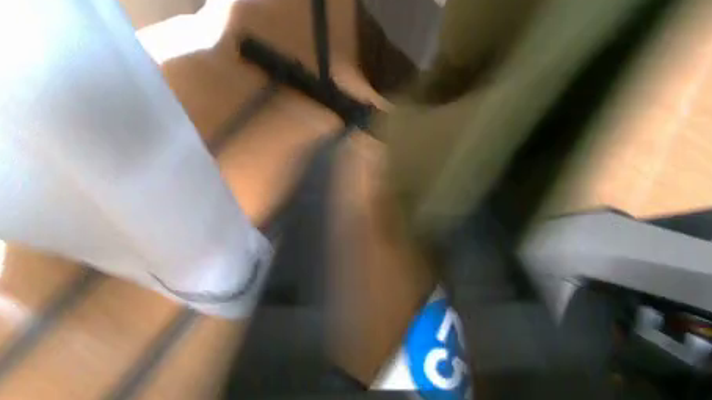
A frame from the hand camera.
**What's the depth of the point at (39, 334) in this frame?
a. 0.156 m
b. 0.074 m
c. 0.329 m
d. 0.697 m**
d.

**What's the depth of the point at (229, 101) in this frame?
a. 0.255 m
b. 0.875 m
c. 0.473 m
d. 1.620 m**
b.

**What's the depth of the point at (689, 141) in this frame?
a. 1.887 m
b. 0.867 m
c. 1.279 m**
b.

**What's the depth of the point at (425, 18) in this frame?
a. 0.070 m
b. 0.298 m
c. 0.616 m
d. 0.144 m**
c.

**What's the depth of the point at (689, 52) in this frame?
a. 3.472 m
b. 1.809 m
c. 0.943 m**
c.

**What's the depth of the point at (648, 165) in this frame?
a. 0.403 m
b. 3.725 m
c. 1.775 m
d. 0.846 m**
d.

